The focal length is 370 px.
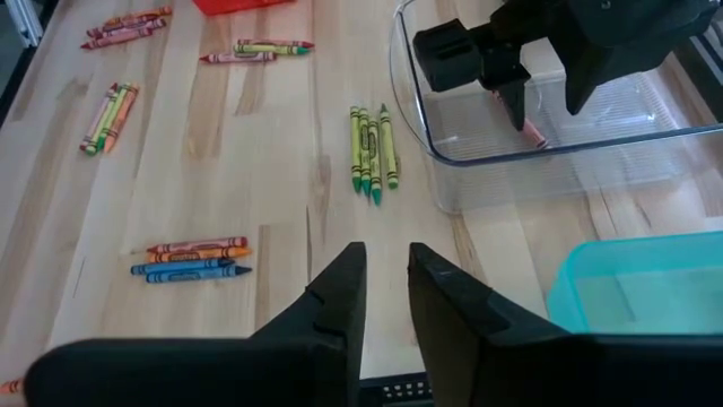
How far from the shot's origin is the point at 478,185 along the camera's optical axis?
31.4cm

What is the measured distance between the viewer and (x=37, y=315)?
12.36 inches

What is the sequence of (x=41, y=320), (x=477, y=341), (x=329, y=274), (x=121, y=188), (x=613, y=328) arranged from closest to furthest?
(x=477, y=341)
(x=329, y=274)
(x=613, y=328)
(x=41, y=320)
(x=121, y=188)

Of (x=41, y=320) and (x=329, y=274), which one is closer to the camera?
(x=329, y=274)

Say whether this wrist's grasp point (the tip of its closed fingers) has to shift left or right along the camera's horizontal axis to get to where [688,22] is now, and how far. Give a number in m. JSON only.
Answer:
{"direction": "right", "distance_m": 0.144}

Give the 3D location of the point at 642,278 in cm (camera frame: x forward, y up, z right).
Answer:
(26.3, -5.7, 20.4)

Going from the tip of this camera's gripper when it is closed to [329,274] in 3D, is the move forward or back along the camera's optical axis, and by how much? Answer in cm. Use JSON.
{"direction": "back", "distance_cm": 2.6}

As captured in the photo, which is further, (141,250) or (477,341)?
(141,250)

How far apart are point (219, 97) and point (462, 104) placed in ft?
0.84

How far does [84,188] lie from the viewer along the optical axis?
36.9cm

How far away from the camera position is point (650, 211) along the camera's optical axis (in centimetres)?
28.6

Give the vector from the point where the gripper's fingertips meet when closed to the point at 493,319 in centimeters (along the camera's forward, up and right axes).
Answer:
(-4.5, -0.2, 1.3)

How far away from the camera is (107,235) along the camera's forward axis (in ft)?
1.12

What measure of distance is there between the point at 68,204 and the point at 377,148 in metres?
0.31

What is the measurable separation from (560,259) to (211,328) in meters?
0.28

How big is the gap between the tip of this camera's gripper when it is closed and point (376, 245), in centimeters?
19.5

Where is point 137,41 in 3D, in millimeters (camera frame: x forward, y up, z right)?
(465, 202, -283)

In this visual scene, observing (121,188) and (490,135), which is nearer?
(490,135)

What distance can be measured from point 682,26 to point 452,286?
0.19 m

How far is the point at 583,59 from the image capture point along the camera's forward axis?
206 mm

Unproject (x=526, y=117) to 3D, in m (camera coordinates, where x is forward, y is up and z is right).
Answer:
(0.339, 0.077, 0.155)

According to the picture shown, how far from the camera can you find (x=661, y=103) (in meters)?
0.33

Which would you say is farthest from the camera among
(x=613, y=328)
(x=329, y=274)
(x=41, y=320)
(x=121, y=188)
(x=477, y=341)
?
(x=121, y=188)

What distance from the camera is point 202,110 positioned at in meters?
0.40

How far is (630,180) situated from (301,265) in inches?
11.00

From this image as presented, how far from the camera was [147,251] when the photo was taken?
1.062 feet

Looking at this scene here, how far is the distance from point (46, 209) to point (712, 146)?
24.03 inches
